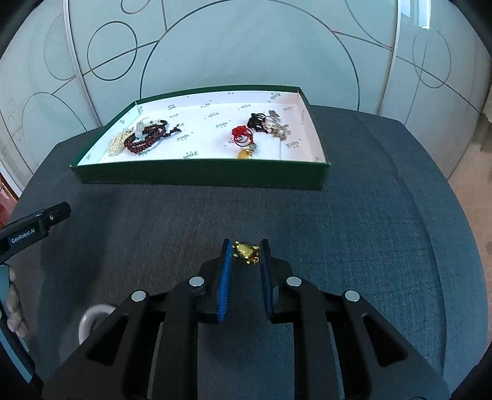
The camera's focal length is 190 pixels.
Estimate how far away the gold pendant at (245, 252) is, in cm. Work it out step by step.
Physical size ≈ 1.3 cm
Opposite edges: (244, 262), (248, 243)
Size in pixels = √((248 - 244)² + (262 - 243)²) = 19 px
Distance = focal length × physical size / size in pixels = 190 × 1.3 / 19 = 13.0 cm
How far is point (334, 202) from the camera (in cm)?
16.8
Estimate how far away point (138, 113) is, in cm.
32.6
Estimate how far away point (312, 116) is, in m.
0.220
